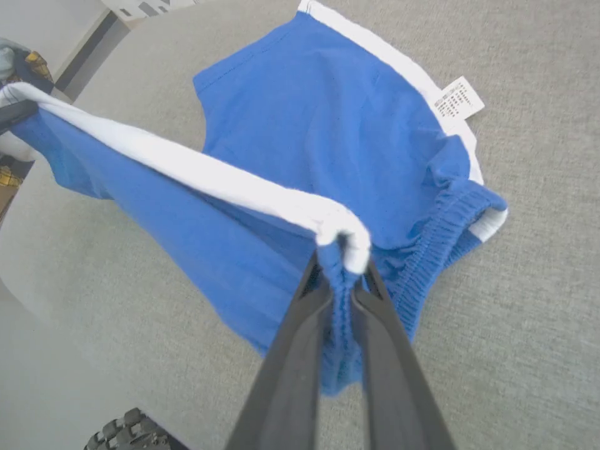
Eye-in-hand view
- the garment @ [330, 118] depth: 22.8 cm.
- estimated 3D distance, the spot at pixel [65, 32] to the garment @ [330, 118]: 213.4 cm.
- nearest to cam (the spot at pixel [347, 183]|the spot at pixel [595, 324]): The spot at pixel [595, 324].
- lens-to-spot at pixel [65, 32] distance: 168.1 cm.
- sensor-to-spot at pixel [240, 89] distance: 29.7 cm.
